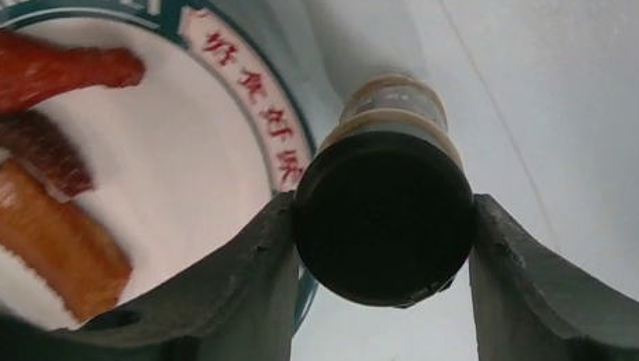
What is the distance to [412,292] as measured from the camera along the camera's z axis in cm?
13.4

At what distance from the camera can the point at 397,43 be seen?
0.233 metres

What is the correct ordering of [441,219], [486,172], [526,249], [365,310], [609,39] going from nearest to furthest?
[526,249]
[441,219]
[609,39]
[486,172]
[365,310]

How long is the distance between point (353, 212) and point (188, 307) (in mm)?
52

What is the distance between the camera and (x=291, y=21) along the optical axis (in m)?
0.238

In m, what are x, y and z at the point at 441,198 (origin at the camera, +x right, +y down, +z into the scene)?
(0.027, 0.004, 0.127)

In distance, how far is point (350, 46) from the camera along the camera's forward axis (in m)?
0.236

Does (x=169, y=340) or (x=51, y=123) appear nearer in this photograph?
(x=169, y=340)

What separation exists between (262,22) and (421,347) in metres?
0.159

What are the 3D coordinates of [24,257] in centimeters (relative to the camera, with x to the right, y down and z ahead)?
(-12.1, 3.1, 26.7)

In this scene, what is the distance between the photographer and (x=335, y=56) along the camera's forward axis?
239 mm

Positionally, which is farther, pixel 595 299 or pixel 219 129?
pixel 219 129

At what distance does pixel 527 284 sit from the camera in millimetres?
89

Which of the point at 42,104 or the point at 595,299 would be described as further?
the point at 42,104

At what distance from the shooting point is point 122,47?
0.789 ft

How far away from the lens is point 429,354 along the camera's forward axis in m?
0.274

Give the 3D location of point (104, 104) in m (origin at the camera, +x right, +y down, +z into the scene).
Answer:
(-0.087, -0.032, 0.254)

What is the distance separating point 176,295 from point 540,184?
188mm

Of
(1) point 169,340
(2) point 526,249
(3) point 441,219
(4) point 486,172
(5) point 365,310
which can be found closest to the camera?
(1) point 169,340

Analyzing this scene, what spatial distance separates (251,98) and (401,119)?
10.9 centimetres

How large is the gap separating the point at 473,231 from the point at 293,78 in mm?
133

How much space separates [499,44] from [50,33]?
0.178 m

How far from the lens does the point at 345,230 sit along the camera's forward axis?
13.2cm
